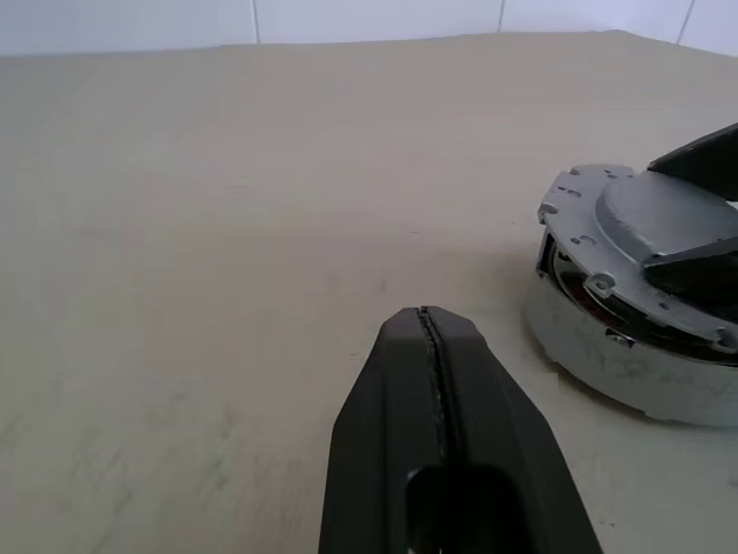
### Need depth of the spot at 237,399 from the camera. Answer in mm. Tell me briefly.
Roughly 159 millimetres from the viewpoint.

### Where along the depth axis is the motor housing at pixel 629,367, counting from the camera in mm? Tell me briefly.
It's about 144 millimetres away.

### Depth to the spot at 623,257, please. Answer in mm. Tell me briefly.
I'd say 145 millimetres.

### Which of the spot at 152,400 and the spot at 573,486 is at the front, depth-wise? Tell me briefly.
The spot at 573,486 is nearer.

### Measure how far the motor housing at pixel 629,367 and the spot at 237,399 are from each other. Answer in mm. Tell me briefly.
Around 129 millimetres.

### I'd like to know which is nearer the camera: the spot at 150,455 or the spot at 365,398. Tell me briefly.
Looks like the spot at 365,398.

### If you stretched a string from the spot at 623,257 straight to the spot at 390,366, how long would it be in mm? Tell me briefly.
Just about 110 millimetres.

